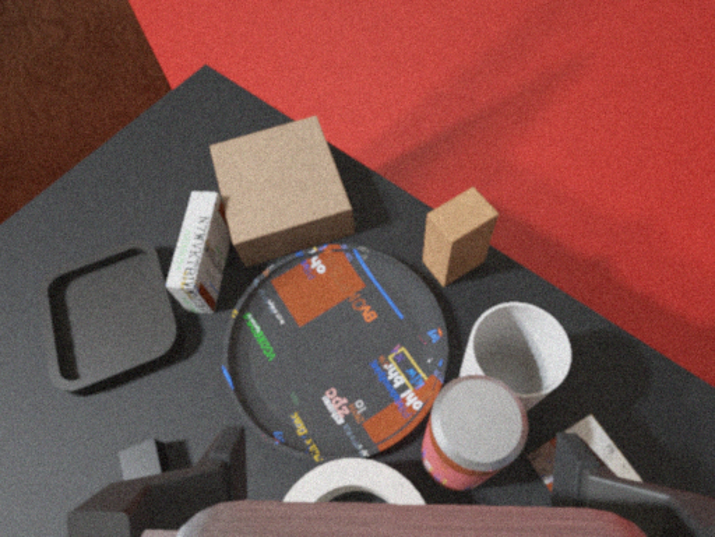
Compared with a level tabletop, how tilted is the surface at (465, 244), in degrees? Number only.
90
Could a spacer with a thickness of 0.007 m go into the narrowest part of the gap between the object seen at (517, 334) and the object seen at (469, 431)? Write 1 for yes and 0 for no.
0
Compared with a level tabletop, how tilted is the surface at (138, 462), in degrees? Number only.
0
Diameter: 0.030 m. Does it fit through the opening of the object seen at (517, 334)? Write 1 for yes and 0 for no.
1
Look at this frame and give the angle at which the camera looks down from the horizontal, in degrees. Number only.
63
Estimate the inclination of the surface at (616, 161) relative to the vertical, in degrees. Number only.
90
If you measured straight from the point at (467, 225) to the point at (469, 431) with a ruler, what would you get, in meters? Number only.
0.174
